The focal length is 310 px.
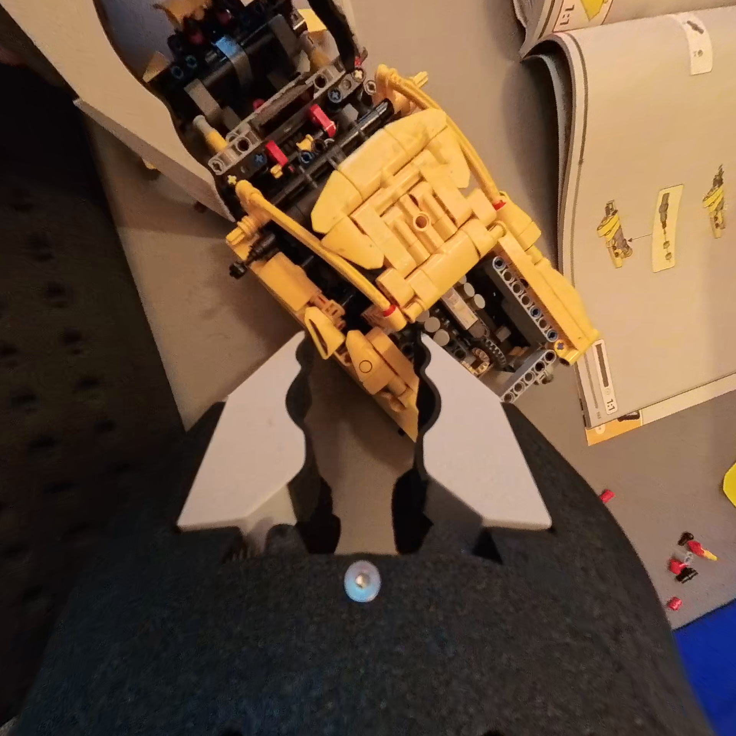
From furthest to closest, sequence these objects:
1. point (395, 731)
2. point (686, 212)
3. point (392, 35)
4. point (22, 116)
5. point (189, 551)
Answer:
1. point (686, 212)
2. point (392, 35)
3. point (22, 116)
4. point (189, 551)
5. point (395, 731)

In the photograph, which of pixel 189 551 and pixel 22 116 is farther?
pixel 22 116

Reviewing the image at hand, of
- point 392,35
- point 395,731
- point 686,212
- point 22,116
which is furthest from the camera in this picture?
point 686,212

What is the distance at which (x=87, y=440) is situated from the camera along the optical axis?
145 mm

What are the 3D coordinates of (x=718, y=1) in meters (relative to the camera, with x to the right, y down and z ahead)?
(0.221, -0.231, 0.194)

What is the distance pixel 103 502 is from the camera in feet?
0.485

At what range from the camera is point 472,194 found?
12.5 cm

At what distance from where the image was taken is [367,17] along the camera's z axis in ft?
0.567

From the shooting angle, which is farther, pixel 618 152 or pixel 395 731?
pixel 618 152

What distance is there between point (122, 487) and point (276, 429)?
0.405 ft

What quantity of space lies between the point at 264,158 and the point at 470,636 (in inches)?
7.06

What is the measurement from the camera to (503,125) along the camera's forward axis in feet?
0.635

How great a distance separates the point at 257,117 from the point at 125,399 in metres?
0.146

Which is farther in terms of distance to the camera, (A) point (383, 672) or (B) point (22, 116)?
(B) point (22, 116)

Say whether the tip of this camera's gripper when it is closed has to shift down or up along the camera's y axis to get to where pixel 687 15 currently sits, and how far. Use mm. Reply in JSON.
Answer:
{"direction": "up", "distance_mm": 191}

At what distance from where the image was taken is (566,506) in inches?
2.54

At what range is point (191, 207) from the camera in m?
0.164

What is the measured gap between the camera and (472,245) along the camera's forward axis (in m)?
0.126

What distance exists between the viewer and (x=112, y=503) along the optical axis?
14.9cm

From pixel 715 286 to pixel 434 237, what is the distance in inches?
10.33

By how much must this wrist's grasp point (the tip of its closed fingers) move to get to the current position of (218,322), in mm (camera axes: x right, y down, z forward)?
(-82, -10, 19)

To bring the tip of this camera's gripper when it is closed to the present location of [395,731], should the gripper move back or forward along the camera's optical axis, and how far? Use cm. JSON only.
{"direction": "back", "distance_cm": 11.6}

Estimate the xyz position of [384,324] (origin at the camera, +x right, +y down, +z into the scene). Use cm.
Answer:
(0.7, -1.9, 13.7)

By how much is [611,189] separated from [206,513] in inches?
10.64

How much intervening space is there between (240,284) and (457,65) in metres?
0.184

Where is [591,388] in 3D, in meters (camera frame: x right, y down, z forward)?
(0.160, 0.015, 0.222)

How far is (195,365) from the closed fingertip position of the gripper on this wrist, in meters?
0.097
